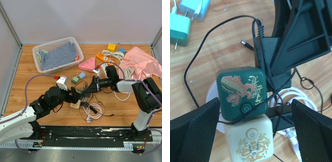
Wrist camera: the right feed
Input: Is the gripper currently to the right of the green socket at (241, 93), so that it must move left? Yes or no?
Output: Yes
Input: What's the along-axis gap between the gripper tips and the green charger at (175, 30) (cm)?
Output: ~13.0 centimeters
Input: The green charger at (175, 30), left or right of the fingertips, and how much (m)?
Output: Left 0.131 meters
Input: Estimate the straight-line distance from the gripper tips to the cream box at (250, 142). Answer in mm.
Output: ~55 millimeters
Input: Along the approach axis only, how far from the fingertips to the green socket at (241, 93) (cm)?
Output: ~1.0 centimeters
